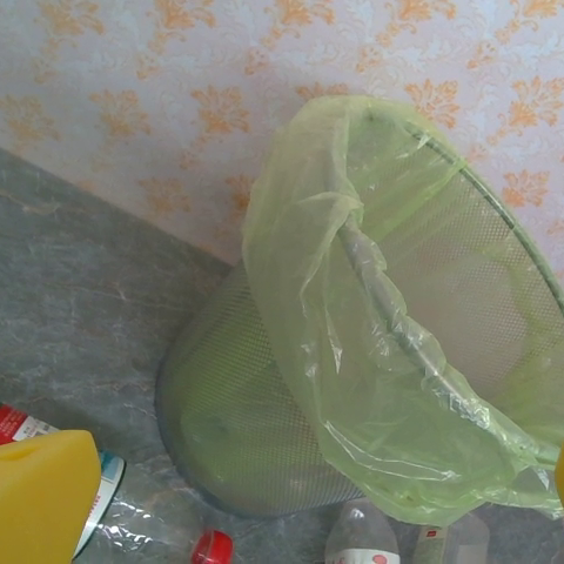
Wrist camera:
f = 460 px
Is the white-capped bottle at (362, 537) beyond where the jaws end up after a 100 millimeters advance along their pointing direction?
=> Yes.
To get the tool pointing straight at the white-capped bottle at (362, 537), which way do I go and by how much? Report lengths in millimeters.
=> 32 millimeters to the right and 306 millimeters down should do it.
